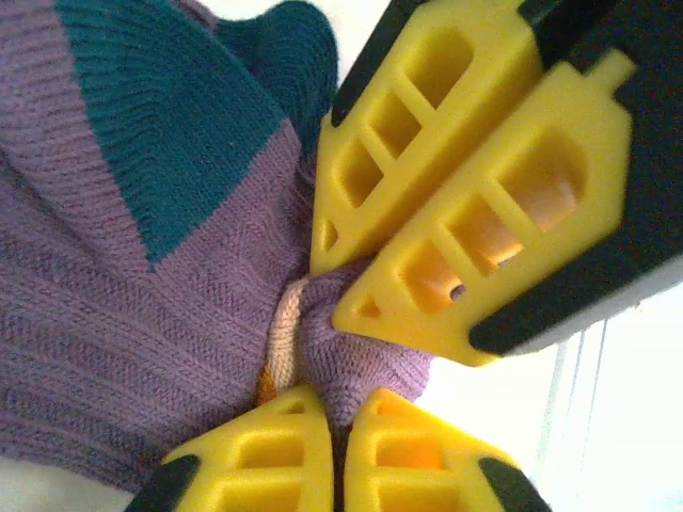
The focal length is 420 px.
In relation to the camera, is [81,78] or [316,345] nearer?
[81,78]

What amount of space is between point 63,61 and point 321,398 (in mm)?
71

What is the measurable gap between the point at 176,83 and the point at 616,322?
0.301 meters

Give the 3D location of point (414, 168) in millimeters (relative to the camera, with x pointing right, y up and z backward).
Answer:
(13, 15, -69)

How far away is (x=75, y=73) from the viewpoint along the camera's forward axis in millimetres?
63

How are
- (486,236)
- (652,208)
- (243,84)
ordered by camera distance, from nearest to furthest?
(652,208), (486,236), (243,84)

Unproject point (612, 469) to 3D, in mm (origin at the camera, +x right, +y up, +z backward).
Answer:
(167, -127, -250)

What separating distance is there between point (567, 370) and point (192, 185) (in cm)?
21.7

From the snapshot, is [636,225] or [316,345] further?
[316,345]

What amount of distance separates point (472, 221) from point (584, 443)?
22.8 cm

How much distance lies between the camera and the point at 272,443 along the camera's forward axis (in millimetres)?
71

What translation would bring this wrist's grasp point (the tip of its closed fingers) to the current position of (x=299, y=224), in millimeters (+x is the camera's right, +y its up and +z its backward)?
(-9, 42, -4)

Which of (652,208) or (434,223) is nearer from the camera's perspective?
(652,208)

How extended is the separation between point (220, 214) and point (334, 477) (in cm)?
5.3

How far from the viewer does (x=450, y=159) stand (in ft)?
0.226

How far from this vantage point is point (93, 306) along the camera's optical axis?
0.233 feet

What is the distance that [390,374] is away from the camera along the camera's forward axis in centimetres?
8.7

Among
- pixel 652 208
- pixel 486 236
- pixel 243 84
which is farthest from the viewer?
pixel 243 84

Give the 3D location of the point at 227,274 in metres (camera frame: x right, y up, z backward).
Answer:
(-0.021, -0.003, -0.085)

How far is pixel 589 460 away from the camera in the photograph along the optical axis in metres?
0.231

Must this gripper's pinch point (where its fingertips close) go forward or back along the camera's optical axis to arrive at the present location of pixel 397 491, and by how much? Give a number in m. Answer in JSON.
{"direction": "back", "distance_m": 0.036}

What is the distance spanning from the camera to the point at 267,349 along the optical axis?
9.0 cm

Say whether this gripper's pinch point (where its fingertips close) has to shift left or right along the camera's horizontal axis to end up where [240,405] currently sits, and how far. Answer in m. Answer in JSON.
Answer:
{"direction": "left", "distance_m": 0.020}

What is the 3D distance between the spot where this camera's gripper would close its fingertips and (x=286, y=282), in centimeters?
3.1

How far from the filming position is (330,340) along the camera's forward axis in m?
0.084

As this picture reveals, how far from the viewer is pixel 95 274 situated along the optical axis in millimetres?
72

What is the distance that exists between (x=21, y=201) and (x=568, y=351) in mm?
242
